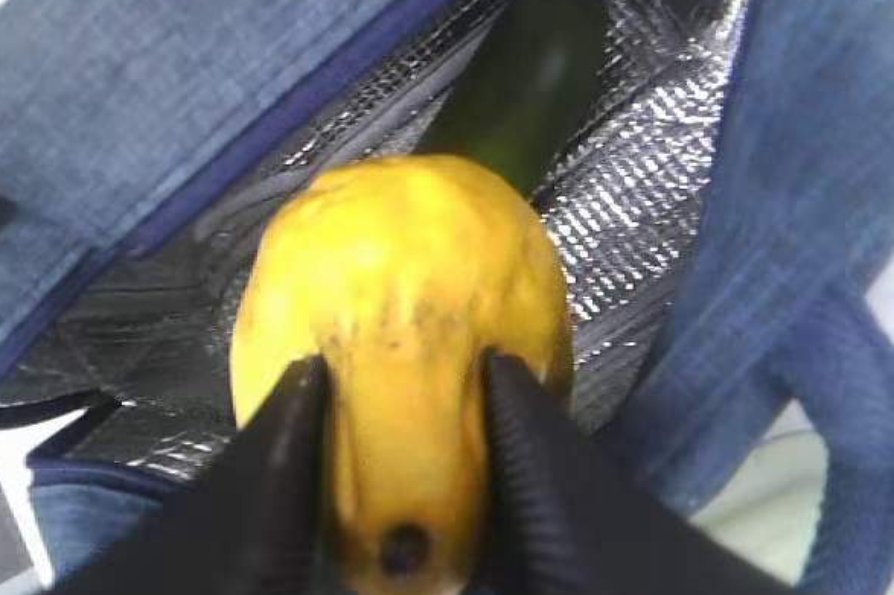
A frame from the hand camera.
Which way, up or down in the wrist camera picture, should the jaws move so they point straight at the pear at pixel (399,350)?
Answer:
up
